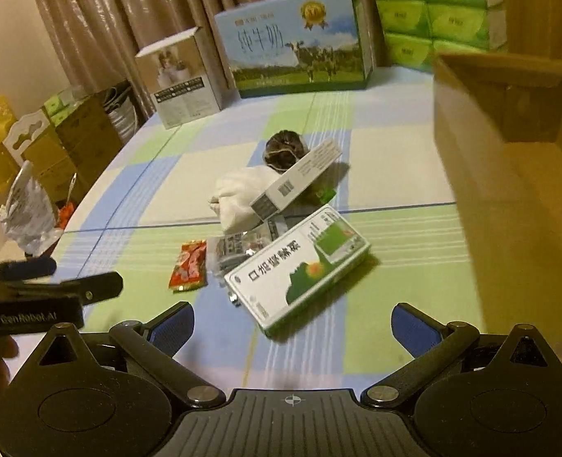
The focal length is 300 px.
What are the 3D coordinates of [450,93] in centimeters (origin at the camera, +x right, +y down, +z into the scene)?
(15.9, -12.9, 23.8)

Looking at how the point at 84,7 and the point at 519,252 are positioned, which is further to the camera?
the point at 84,7

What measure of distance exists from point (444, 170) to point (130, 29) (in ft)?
5.311

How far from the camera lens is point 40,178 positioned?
98.1 cm

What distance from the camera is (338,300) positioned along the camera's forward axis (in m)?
0.251

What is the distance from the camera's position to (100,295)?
170mm

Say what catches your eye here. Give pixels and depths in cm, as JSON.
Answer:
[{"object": "open cardboard box", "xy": [499, 177], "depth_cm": 15.4}, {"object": "green-and-white medicine box", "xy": [298, 272], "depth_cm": 23.9}, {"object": "slim box", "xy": [293, 186], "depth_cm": 30.1}]

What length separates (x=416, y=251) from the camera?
0.860ft

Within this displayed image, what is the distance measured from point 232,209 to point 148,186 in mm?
235

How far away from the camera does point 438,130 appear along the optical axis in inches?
12.83

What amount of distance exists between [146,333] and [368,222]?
0.834ft

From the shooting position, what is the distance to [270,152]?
1.235ft

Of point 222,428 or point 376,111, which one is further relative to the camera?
point 376,111

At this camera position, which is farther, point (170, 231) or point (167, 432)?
point (170, 231)

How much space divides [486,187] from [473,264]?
8.0cm

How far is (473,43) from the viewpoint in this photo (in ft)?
1.270

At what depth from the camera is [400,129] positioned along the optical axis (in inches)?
15.90

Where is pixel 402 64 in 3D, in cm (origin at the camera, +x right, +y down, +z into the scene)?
(26.2, -35.9, 56.4)
